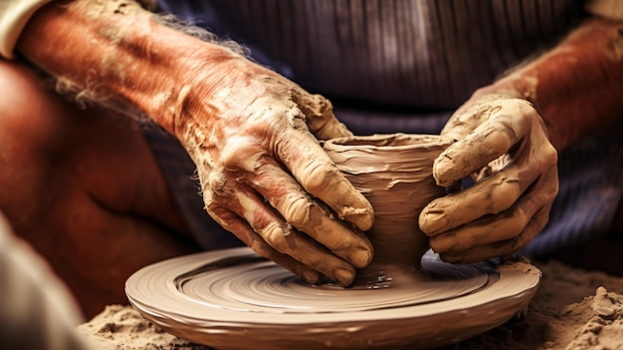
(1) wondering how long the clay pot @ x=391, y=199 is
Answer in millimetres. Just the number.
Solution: 105
